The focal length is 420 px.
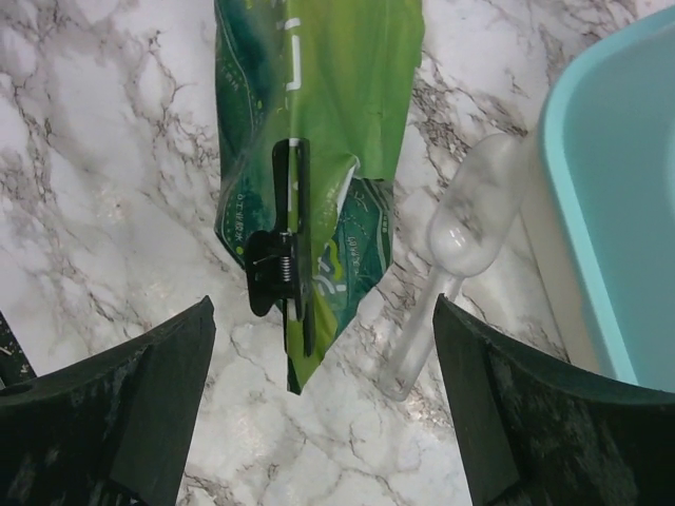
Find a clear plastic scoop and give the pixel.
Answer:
[452, 248]

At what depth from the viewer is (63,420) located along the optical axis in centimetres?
6.7

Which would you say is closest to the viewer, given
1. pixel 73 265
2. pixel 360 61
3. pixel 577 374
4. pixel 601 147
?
pixel 577 374

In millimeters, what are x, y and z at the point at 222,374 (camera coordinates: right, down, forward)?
(-98, 99, 341)

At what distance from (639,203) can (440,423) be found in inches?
8.96

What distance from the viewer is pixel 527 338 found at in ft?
1.204

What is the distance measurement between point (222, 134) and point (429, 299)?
0.642ft

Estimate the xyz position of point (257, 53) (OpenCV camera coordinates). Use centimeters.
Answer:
(-4.4, -10.9, 22.1)

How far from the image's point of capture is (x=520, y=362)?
88mm

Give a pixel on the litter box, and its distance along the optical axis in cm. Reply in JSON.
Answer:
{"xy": [602, 210], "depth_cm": 26.1}

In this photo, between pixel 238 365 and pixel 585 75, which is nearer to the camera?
pixel 585 75

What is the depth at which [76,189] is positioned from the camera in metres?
0.341

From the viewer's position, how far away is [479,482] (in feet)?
0.334

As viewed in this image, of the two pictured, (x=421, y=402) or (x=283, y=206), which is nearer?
(x=283, y=206)

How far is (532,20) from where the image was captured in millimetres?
390

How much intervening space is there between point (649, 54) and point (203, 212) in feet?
1.075

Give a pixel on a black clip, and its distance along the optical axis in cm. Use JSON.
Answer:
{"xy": [288, 253], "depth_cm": 17.0}

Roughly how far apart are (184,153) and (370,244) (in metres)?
0.194

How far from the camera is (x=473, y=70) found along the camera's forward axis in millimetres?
380

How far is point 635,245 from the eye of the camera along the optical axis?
247 mm
